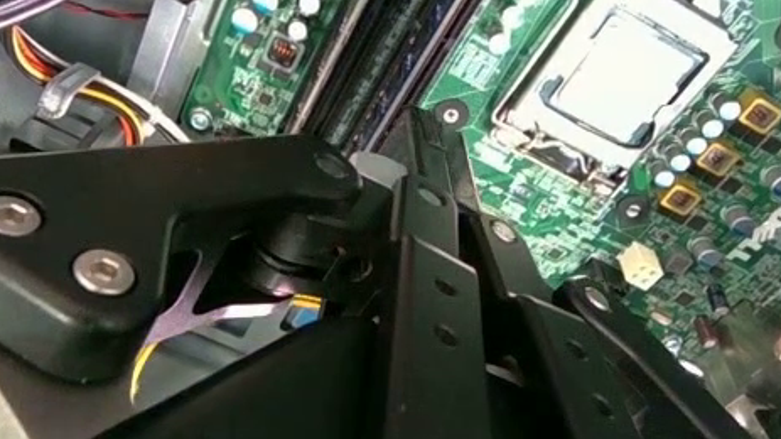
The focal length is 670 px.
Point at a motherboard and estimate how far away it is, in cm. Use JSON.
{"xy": [675, 81], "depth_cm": 20.5}
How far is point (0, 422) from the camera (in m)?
0.069
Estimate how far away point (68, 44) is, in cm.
23.5
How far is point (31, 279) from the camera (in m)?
0.069
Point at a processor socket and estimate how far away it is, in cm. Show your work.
Position in the image: (613, 76)
Endpoints: (537, 157), (683, 0)
Size in pixels = √((683 − 537)² + (157 − 0)²) = 214 px
Actual size ≈ 6.5 cm
Distance from the camera = focal length × actual size / size in pixels = 670 × 6.5 / 214 = 20.4 cm
